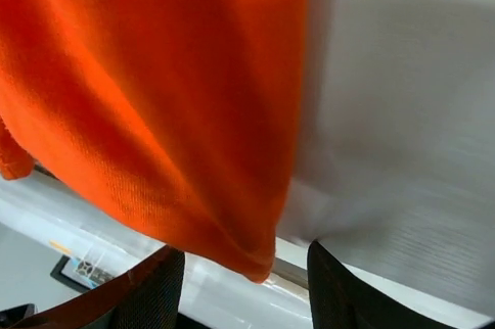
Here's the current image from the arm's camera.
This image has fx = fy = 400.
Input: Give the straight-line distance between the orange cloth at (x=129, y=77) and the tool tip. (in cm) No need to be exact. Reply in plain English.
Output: Around 8 cm to the orange cloth at (x=129, y=77).
